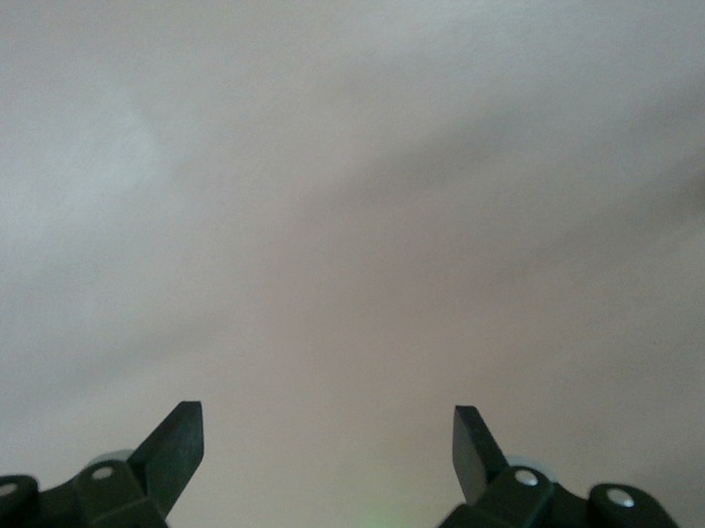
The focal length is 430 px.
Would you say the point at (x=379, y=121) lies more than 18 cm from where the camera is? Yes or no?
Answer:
yes
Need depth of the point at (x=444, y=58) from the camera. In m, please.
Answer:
Approximately 0.398 m.
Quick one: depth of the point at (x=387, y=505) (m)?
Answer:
Somewhere near 0.579 m.
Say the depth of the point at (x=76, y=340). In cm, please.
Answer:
Estimated at 43.1 cm.
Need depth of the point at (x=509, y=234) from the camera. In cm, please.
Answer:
47.2 cm.
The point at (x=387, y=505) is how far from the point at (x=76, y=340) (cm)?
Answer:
I get 43.8 cm.
